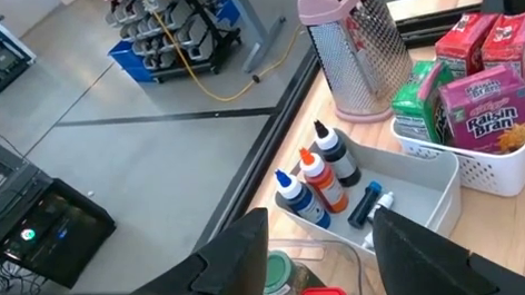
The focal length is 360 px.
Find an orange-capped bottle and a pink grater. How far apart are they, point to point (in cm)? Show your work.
Orange-capped bottle: pixel (320, 177), depth ~ 45.1 cm
Pink grater: pixel (345, 16), depth ~ 48.3 cm
Gap across the image ~ 21.9 cm
Depth gap = 48.3 - 45.1 = 3.2 cm
Total distance = sqrt(gap across the image**2 + depth gap**2) = sqrt(21.9**2 + 3.2**2) = 22.1 cm
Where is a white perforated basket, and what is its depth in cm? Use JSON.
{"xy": [493, 173], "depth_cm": 37.4}
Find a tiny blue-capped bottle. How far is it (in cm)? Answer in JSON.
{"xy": [303, 202], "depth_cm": 44.8}
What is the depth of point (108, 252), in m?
2.213
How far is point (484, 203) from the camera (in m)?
0.413
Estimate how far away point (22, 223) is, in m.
1.988
